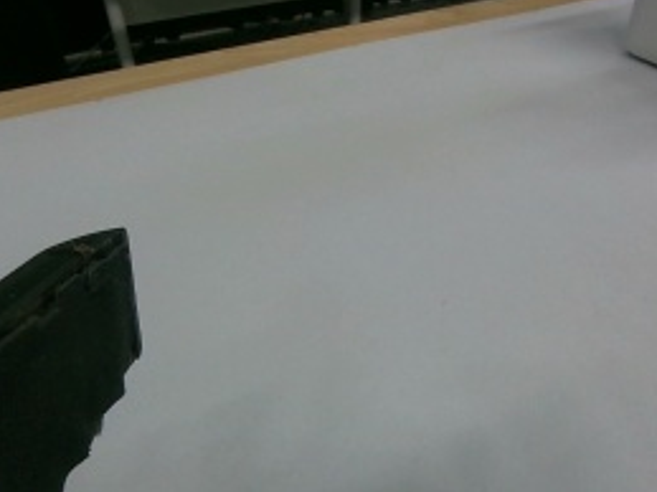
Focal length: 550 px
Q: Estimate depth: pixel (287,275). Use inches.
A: 9.6
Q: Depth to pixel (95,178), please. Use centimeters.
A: 30.4
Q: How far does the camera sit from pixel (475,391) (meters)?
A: 0.194
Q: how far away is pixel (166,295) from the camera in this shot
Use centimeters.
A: 23.5
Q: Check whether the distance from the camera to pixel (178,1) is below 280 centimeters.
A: Yes
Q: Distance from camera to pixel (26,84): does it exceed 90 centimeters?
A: Yes
